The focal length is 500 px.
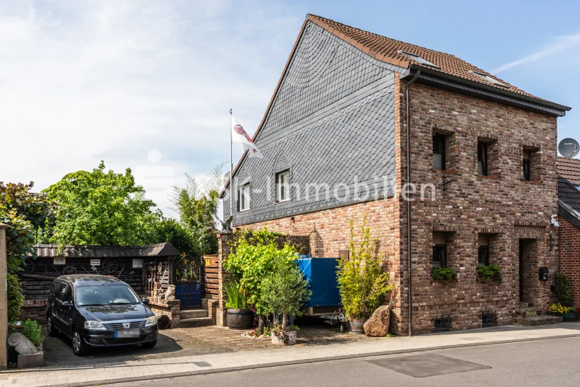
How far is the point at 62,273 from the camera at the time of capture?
16.1 meters

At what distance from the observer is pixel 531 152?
17547 millimetres

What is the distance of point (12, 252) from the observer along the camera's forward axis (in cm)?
1009

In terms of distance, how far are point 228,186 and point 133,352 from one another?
1427cm

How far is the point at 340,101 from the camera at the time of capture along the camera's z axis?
17016 mm

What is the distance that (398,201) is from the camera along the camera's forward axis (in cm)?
1373

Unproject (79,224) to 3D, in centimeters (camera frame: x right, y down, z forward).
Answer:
(-772, 114, 1839)

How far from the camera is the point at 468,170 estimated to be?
15.2 metres

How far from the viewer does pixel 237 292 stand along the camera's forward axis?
14.8 meters

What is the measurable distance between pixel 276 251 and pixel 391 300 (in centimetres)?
350

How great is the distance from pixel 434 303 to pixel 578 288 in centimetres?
617

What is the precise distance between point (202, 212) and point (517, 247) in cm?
2021

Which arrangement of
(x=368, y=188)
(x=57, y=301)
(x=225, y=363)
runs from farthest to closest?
1. (x=368, y=188)
2. (x=57, y=301)
3. (x=225, y=363)

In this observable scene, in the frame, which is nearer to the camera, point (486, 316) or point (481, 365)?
point (481, 365)

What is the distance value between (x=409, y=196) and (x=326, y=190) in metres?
3.95

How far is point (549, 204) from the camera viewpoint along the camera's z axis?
56.9 ft

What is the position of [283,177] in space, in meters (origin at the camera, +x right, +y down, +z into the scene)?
(-0.28, -0.66, 20.39)

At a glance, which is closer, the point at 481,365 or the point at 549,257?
the point at 481,365

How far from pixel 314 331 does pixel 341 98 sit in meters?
7.73

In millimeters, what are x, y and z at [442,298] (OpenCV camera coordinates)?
(4340, 2986, 14250)

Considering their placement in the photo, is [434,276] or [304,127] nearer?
[434,276]

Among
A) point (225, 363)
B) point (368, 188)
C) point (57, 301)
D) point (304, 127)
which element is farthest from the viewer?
point (304, 127)

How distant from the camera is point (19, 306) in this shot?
10203mm
